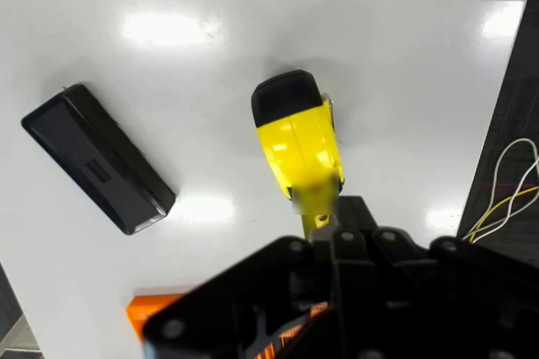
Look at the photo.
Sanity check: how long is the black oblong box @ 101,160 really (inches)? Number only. 4.6
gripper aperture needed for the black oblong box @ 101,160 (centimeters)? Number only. 5.3
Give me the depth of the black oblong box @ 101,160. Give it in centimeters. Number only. 28.0
